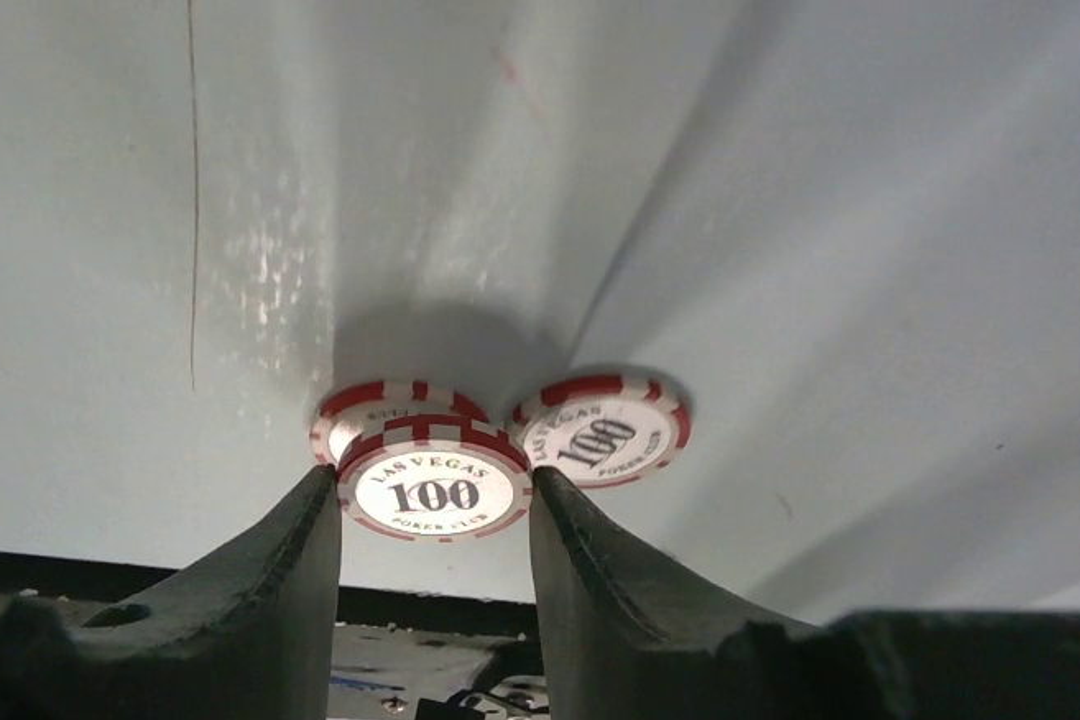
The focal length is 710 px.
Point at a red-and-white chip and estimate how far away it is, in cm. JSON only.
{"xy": [436, 469], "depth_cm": 13.7}
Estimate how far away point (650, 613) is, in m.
0.073
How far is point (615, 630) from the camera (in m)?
0.075
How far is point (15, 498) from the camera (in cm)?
18.3
